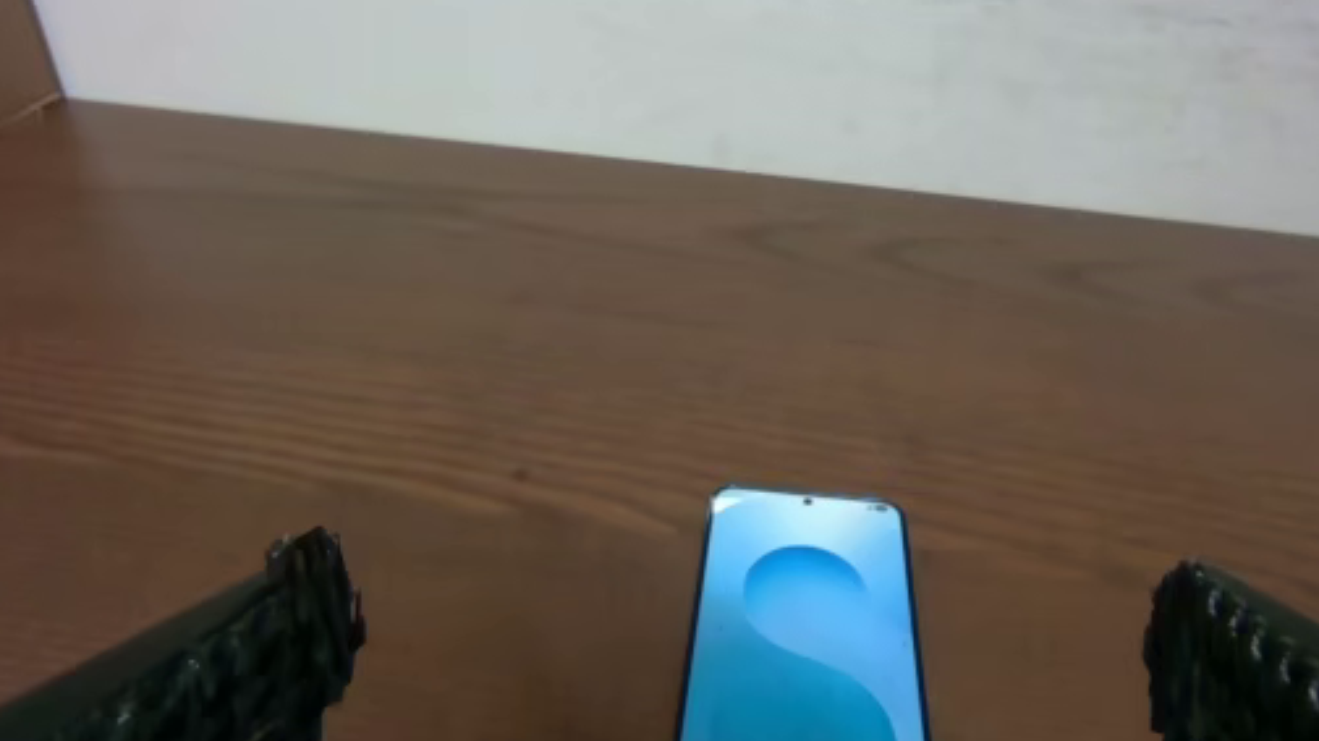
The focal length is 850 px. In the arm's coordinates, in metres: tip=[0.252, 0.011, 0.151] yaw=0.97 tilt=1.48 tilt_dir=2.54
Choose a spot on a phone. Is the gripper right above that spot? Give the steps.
Phone: at (802, 684)
Going straight down, the gripper lands: below the picture
Error right in the picture ≈ 0.030 m
Error up in the picture ≈ 0.100 m
Picture right, in the arm's axes = (cos(yaw), sin(yaw)) = (cos(0.97), sin(0.97)) = (0.565, 0.825)
Picture up, in the arm's axes = (-sin(yaw), cos(yaw)) = (-0.825, 0.565)
Move = error right × picture right + error up × picture up = 0.030 × (0.565, 0.825) + 0.100 × (-0.825, 0.565) = (-0.066, 0.081) m
New position = tip + move = (0.252, 0.011) + (-0.066, 0.081) = (0.186, 0.092) m
Length of the move = √((-0.066)² + 0.081²) = 0.104 m
Lined up (within 0.02 m)? 0.104 ≥ 0.02, so no
